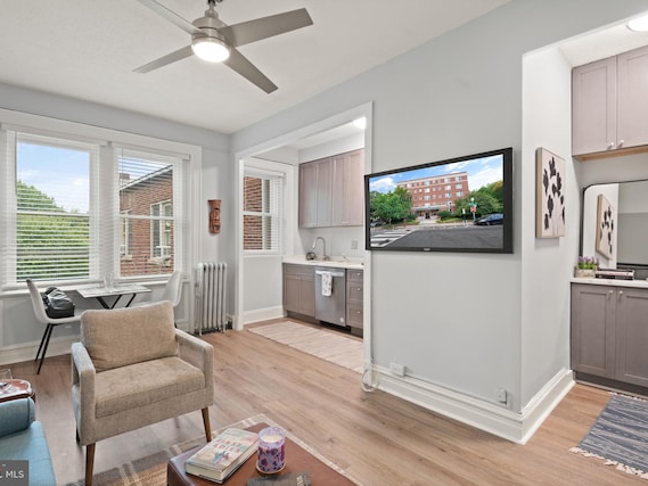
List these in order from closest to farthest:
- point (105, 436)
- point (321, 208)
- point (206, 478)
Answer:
1. point (206, 478)
2. point (105, 436)
3. point (321, 208)

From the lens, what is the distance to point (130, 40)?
2775 millimetres

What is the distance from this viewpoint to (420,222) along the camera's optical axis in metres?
2.89

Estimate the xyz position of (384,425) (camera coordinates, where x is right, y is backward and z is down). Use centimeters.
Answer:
(42, -255, 127)

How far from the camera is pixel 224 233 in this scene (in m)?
5.30

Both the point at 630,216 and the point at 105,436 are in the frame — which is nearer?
the point at 105,436

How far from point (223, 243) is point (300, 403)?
301 cm

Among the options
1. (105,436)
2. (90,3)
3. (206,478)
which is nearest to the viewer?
(206,478)

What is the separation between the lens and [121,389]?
1974mm

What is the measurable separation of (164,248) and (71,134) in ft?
5.50

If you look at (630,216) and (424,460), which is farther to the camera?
(630,216)

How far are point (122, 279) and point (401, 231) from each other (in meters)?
3.44

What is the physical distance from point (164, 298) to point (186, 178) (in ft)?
5.42

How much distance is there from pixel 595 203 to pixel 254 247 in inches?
172

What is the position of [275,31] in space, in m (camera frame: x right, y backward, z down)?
(-0.27, -1.97, -1.15)

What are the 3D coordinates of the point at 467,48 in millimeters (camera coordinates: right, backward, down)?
(1022, -2626, -1390)

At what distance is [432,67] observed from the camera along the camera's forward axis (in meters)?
2.83

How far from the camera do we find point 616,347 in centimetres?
312

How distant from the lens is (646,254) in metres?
3.26

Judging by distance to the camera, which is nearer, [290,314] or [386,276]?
[386,276]

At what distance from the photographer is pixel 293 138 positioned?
13.7 feet

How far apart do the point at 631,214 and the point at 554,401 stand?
183cm

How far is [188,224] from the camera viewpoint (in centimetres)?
492
